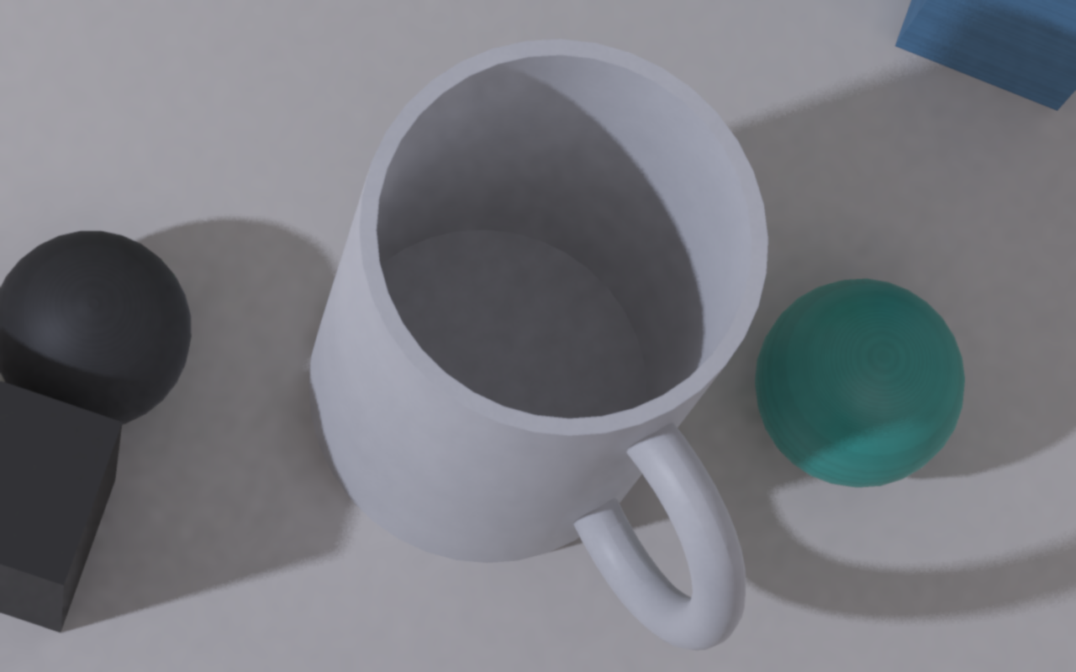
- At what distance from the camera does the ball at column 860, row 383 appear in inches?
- about 28.0 in
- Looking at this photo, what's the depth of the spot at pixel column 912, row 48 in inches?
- about 30.4 in
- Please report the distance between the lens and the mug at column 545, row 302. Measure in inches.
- about 29.3 in
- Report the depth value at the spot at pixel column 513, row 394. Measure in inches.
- about 29.1 in
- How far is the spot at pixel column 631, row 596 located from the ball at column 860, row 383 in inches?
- about 2.5 in
